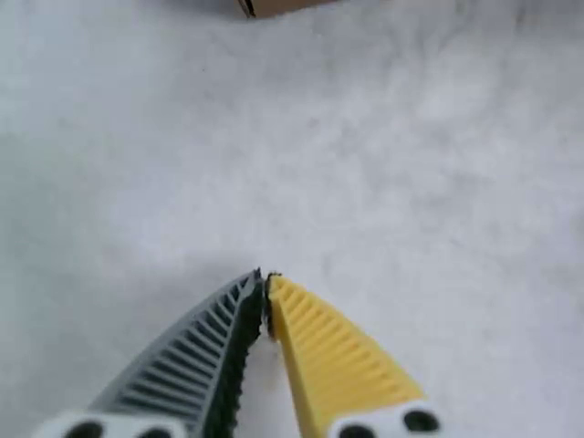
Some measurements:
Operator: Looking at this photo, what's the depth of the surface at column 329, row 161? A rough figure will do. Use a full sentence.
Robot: The image puts the surface at column 329, row 161 at a depth of 15 cm.
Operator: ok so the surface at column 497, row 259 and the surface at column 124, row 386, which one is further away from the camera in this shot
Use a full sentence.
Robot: Measured from the camera, the farther of the surface at column 497, row 259 and the surface at column 124, row 386 is the surface at column 497, row 259.
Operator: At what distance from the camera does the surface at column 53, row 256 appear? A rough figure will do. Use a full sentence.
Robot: The depth of the surface at column 53, row 256 is 16 cm.
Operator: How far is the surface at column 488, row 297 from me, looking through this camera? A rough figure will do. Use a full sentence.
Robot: The camera sees the surface at column 488, row 297 at a depth of 14 cm.
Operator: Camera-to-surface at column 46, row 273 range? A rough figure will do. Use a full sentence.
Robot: From where the picture was taken, the surface at column 46, row 273 is about 16 cm away.
